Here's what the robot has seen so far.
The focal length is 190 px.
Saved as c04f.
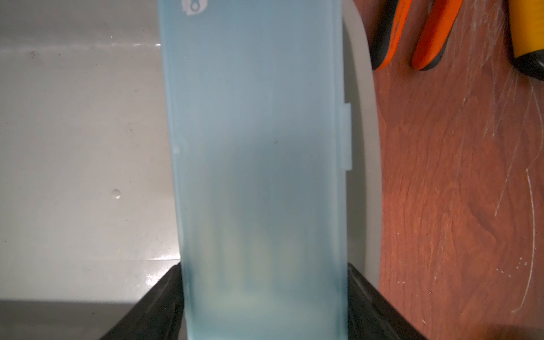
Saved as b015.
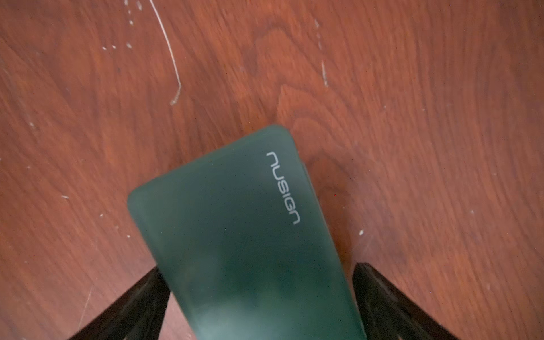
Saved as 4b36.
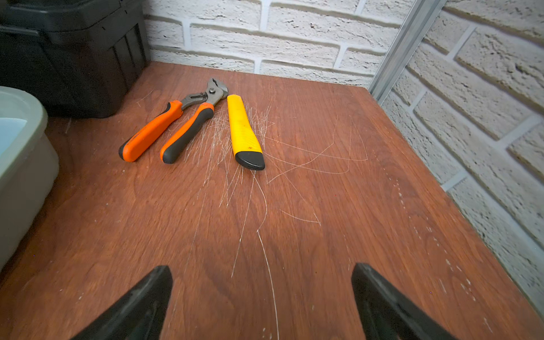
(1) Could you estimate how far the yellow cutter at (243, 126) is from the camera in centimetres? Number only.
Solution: 25.5
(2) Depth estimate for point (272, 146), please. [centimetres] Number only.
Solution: 26.5
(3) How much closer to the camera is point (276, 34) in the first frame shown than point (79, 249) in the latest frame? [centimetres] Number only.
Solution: 6.3
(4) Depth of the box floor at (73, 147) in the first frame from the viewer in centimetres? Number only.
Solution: 14.3
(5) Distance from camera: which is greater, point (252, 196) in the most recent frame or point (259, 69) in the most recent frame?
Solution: point (259, 69) in the most recent frame
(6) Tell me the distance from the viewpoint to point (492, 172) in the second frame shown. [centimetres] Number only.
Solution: 10.2
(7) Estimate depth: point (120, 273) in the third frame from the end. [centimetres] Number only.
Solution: 15.1
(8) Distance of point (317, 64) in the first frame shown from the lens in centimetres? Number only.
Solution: 8.5
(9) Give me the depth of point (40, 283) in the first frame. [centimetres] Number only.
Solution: 14.8
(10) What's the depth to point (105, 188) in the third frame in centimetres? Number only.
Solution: 18.3
